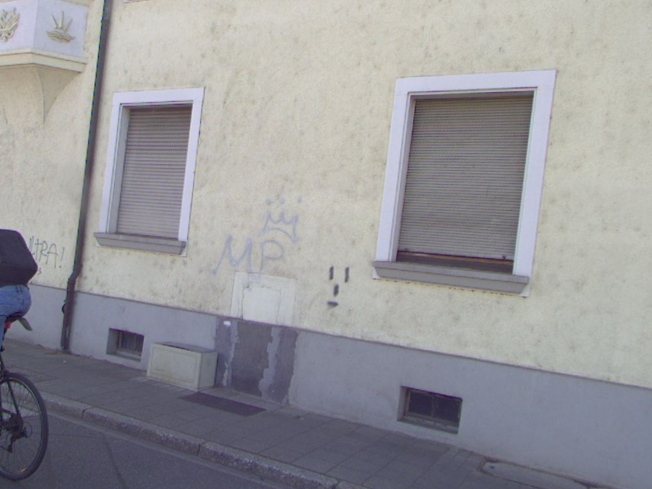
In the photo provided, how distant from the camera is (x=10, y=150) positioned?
9406mm

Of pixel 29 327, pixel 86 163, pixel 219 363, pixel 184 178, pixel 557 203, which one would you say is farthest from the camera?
pixel 86 163

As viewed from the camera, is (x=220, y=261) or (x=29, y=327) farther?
(x=220, y=261)

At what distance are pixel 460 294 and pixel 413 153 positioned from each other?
1568mm

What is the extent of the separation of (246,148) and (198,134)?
0.74m

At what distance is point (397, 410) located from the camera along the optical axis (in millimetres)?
6699

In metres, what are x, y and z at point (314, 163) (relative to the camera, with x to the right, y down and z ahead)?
(-0.16, -0.89, 7.39)

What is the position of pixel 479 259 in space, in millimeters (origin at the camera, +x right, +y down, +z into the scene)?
(1531, 154, 6838)

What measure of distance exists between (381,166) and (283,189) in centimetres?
119

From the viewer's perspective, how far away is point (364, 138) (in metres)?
7.20

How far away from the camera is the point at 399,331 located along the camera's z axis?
22.6 ft

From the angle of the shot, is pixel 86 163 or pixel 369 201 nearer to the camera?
pixel 369 201

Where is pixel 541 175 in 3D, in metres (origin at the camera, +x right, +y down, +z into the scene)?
(2.01, -0.62, 6.50)

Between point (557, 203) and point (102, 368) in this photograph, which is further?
point (102, 368)

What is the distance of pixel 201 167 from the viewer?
7.98 meters

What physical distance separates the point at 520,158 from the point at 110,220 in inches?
205

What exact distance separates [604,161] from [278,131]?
11.1 feet

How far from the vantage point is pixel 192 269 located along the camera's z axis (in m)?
7.89

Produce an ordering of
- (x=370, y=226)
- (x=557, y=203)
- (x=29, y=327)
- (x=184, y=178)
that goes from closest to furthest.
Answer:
(x=29, y=327) < (x=557, y=203) < (x=370, y=226) < (x=184, y=178)

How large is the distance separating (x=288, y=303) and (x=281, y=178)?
142 centimetres

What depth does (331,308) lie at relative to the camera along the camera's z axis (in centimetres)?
715

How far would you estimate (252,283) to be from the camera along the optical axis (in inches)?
298

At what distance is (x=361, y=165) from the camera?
719 centimetres
